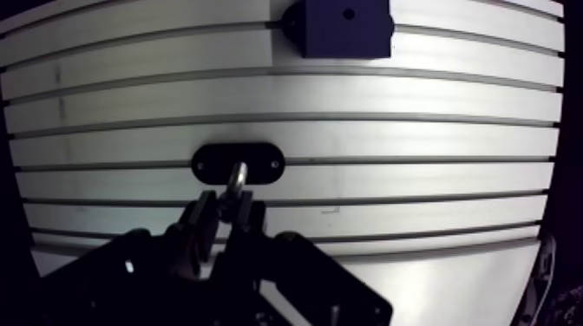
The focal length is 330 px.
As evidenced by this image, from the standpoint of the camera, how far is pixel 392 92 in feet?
1.131

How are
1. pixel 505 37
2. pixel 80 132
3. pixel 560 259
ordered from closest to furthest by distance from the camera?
1. pixel 505 37
2. pixel 80 132
3. pixel 560 259

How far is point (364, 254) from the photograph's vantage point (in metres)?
0.408

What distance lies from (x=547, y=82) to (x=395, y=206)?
10.89 inches

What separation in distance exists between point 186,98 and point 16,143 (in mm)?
286

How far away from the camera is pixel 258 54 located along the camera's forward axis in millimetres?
334

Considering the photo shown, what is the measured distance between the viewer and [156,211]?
389 mm

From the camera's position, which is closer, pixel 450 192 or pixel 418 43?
pixel 418 43

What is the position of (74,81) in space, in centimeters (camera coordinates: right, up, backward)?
(-26.5, 11.3, -33.8)

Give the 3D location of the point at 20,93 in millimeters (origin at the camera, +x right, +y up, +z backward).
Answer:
(-370, 109, -339)

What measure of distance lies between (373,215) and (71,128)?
399mm

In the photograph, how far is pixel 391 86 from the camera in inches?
13.49

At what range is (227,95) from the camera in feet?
1.140

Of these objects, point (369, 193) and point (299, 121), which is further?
point (369, 193)

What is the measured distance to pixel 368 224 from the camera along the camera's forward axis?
1.288ft

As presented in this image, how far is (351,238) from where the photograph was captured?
1.329 feet

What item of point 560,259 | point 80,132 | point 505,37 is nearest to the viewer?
point 505,37

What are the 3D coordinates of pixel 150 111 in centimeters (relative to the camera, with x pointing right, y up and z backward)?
(-15.6, 6.9, -35.1)

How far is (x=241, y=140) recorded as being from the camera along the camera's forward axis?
0.363 metres

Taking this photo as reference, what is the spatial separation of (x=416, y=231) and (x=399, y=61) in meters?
0.209

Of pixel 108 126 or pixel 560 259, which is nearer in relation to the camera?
pixel 108 126

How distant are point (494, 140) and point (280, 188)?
0.274 metres

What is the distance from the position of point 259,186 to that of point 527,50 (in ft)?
1.269
